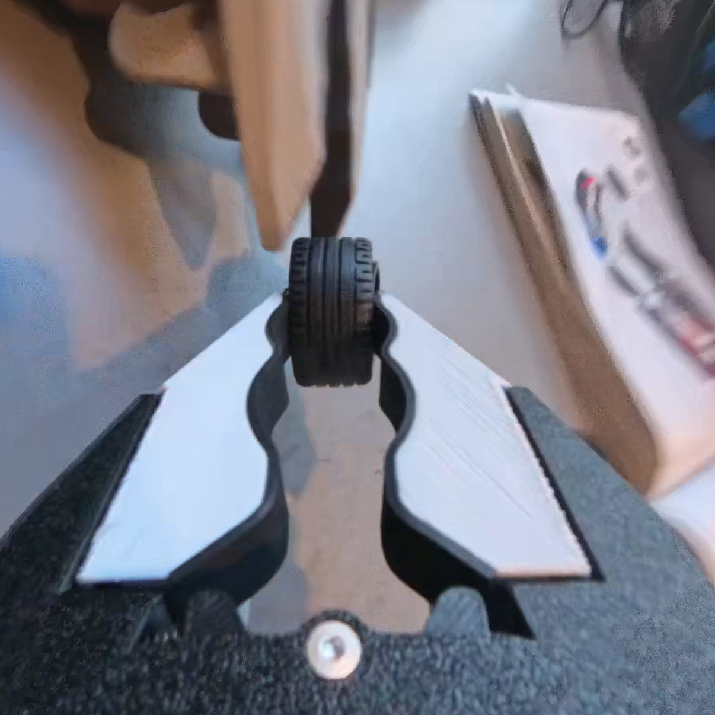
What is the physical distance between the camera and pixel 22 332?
0.481 ft

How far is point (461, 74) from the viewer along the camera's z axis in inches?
11.92

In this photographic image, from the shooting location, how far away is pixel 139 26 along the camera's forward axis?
0.396ft

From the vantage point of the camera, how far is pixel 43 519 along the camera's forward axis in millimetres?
69

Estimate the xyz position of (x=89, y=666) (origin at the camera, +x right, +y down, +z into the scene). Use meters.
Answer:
(-0.030, 0.034, 0.053)

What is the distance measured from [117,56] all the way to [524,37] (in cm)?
34.0

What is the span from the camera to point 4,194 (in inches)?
5.98

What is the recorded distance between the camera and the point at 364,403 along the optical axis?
0.208m

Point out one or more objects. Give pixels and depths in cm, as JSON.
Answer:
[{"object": "open instruction book", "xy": [631, 268], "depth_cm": 32.0}]

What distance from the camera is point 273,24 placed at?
4.00 inches

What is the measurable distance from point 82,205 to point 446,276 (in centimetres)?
17.0

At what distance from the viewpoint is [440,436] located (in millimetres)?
86

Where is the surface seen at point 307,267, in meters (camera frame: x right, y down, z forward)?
(-0.014, -0.025, 0.125)

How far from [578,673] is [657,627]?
0.016 meters
